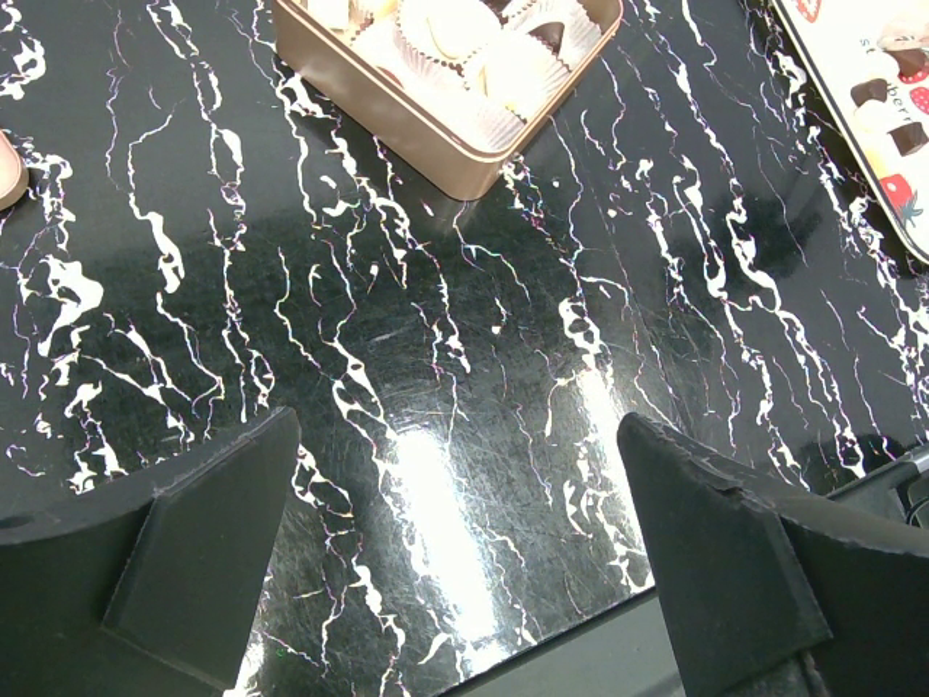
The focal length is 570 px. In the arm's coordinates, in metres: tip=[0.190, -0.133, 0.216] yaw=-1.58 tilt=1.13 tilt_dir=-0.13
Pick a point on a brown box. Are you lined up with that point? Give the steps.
Brown box: at (462, 170)
Spot straight below the gripper: (374, 465)
Error right in the image: about 0.041 m
Error up in the image: about 0.185 m
Image right, in the arm's axes = (cos(yaw), sin(yaw)) = (cos(-1.58), sin(-1.58)) = (-0.009, -1.000)
Image up, in the arm's axes = (-sin(yaw), cos(yaw)) = (1.000, -0.009)
Move = error right * image right + error up * image up = 0.041 * (-0.009, -1.000) + 0.185 * (1.000, -0.009) = (0.185, -0.043) m
Target = tip + move = (0.190, -0.133) + (0.185, -0.043) = (0.375, -0.176) m
Distance to move = sqrt(0.185^2 + (-0.043)^2) = 0.190 m
Lined up (within 0.02 m)? 0.190 >= 0.02, so no
